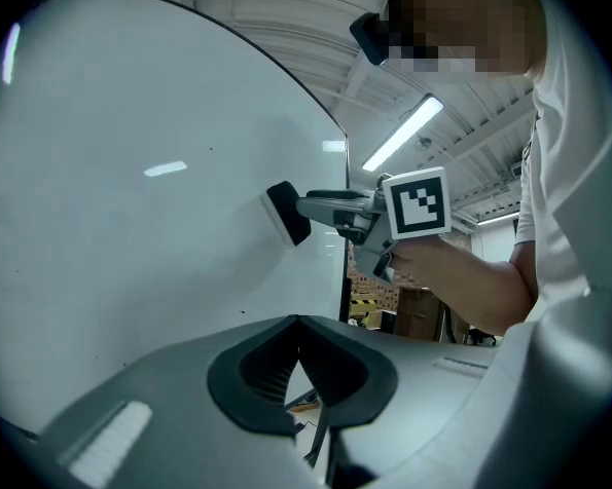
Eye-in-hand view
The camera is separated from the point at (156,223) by 141 mm.
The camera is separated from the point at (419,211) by 137 mm.
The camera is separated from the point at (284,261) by 294 mm.
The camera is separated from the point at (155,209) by 140 mm.
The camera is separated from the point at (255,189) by 252 mm.
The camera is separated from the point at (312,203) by 203 mm.
